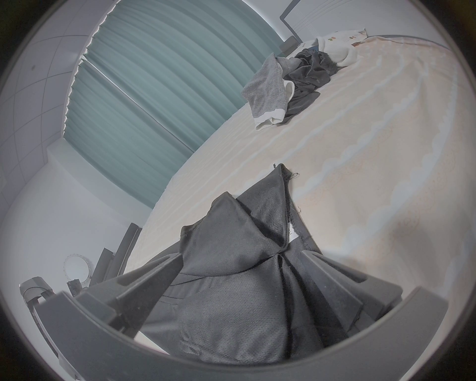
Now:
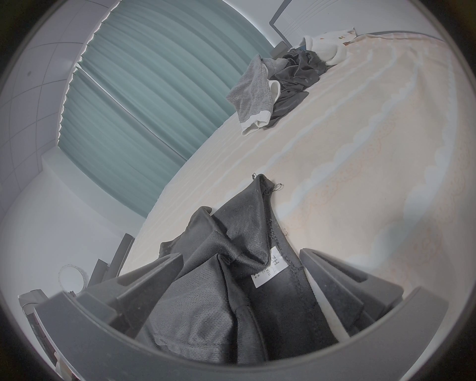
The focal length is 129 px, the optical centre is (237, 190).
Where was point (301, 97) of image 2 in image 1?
[313, 97]
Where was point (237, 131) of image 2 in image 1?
[249, 125]
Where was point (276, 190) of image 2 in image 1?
[292, 178]
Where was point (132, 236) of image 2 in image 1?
[138, 225]
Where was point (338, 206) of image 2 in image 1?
[343, 192]
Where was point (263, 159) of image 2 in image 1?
[279, 153]
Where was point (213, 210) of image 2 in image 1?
[235, 195]
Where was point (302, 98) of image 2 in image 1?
[314, 99]
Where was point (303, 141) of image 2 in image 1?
[315, 139]
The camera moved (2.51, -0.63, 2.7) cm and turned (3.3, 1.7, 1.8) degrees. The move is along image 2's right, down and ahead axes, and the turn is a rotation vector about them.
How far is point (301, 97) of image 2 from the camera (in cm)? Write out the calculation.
In image 1: (313, 97)
Lens distortion: too large to triangulate
Depth by eye ~ 22.4 cm
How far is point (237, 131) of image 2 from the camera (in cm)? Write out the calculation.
In image 1: (249, 125)
Lens distortion: small
Corrected for the turn = (249, 125) rotated by (-3.3, -1.7, -1.8) degrees = (243, 134)
Shift in x = 243 - 237 = 6 px, too small to triangulate
Depth by eye ~ 42.8 cm
